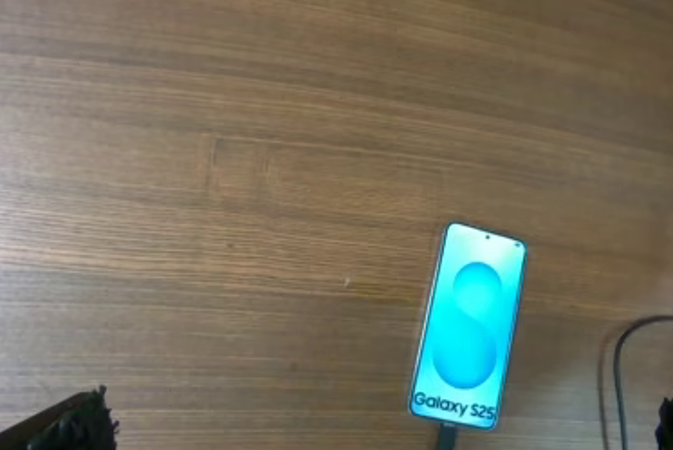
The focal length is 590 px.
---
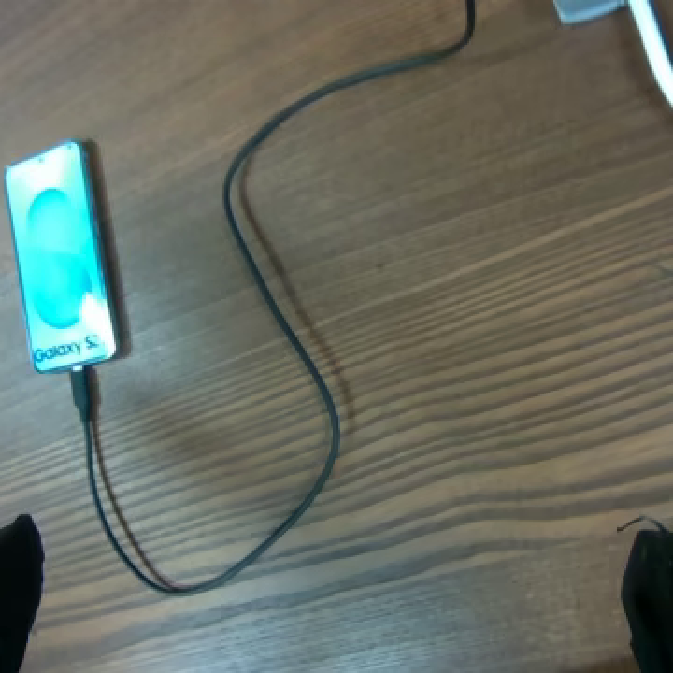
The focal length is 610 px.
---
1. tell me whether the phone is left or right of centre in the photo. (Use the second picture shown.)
left
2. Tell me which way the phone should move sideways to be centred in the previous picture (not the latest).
left
